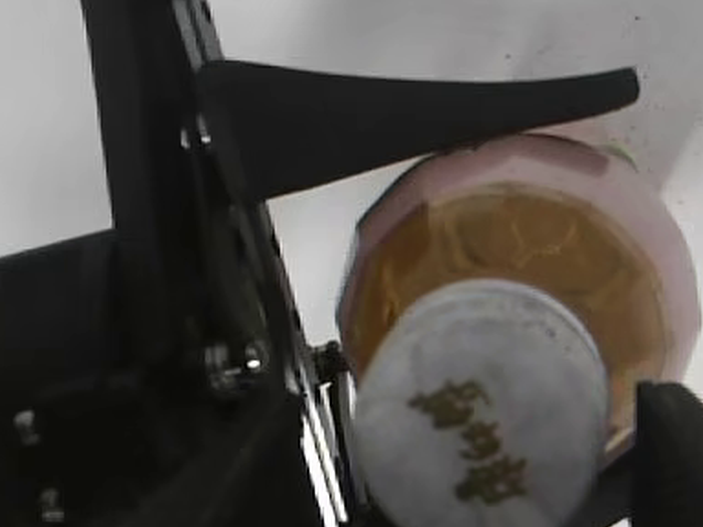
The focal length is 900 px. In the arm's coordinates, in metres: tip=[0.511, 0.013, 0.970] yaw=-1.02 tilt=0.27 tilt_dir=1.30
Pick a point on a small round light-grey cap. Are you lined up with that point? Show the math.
Small round light-grey cap: pixel (478, 410)
Where the gripper would land: (563, 219)
Error right in the picture ≈ 0.006 m (measured parallel to the ground, though from here the point appears left of the landing spot)
Error up in the picture ≈ 0.020 m (measured parallel to the ground, though from here the point appears below the landing spot)
Picture right, in the arm's axes = (cos(yaw), sin(yaw)) = (cos(-1.02), sin(-1.02)) = (0.523, -0.852)
Picture up, in the arm's axes = (-sin(yaw), cos(yaw)) = (0.852, 0.523)
Move = error right × picture right + error up × picture up = 0.006 × (0.523, -0.852) + 0.020 × (0.852, 0.523) = (0.020, 0.005) m
Target = tip + move = (0.511, 0.013) + (0.020, 0.005) = (0.531, 0.018) m
Length of the move = √(0.020² + 0.005²) = 0.021 m
Lined up (within 0.02 m)? 0.021 ≥ 0.02, so no
